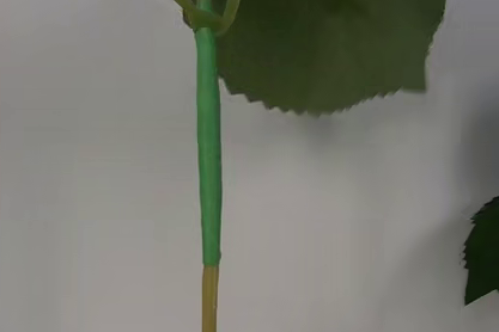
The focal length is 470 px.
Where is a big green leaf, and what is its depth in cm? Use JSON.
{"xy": [481, 250], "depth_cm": 21.2}
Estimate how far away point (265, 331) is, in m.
0.22
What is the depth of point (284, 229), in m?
0.22
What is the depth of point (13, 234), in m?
0.23
